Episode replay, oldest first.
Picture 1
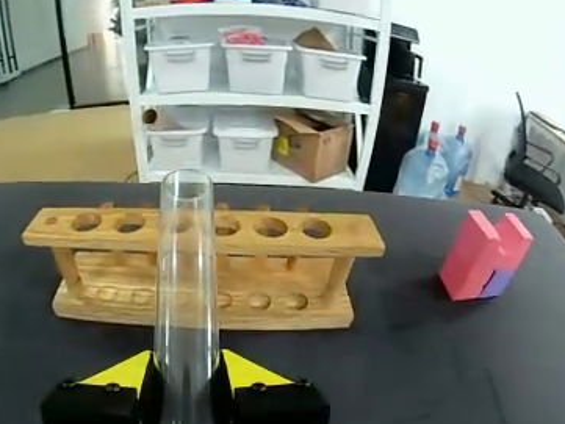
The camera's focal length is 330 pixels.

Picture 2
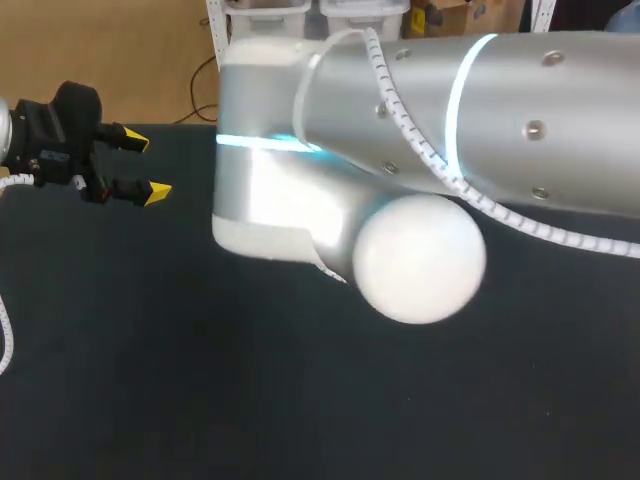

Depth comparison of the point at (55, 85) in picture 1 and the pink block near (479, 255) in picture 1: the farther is the point at (55, 85) in picture 1.
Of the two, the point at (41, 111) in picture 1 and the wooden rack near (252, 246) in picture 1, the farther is the point at (41, 111) in picture 1.
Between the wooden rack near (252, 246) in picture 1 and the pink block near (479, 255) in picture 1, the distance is 0.22 m.
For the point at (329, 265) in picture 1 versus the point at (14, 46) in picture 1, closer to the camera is the point at (329, 265) in picture 1.
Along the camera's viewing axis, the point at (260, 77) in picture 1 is 1.37 m out.
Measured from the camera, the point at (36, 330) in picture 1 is 0.20 m away.
